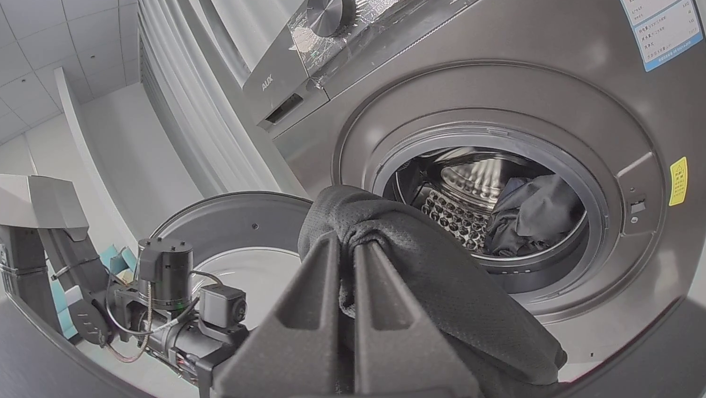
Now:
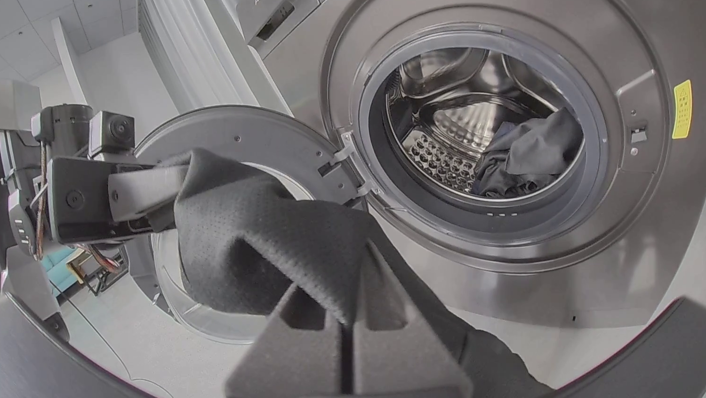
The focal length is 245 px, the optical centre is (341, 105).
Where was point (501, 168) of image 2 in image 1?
[512, 227]
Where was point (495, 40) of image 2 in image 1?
[502, 141]
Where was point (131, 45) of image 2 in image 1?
[133, 96]
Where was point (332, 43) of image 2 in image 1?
[343, 134]
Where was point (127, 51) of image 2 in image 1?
[129, 101]
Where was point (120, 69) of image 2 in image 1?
[123, 121]
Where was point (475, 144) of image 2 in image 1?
[484, 194]
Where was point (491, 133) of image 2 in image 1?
[499, 183]
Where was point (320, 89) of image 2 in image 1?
[333, 173]
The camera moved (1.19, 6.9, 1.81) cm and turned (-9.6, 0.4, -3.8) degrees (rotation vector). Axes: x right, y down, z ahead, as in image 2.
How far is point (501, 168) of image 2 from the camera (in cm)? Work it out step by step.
In image 1: (512, 227)
Lens distortion: too large to triangulate
Estimated depth ≈ 38.2 cm
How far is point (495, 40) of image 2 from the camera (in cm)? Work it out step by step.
In image 1: (502, 141)
Lens distortion: too large to triangulate
Estimated depth ≈ 20.0 cm
